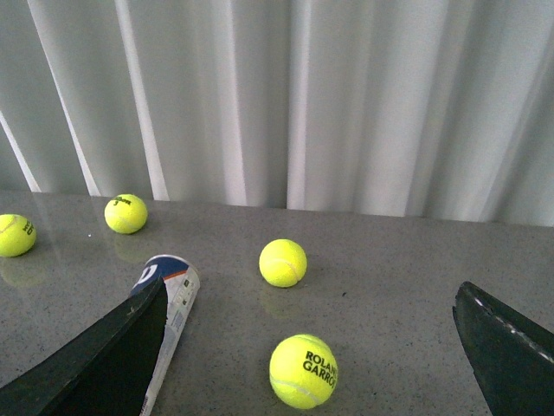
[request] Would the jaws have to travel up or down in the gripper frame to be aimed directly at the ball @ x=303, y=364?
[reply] Down
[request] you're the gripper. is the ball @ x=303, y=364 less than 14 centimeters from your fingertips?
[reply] No
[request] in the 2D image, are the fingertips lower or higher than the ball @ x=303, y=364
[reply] Higher
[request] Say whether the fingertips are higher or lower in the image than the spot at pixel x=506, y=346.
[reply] Higher
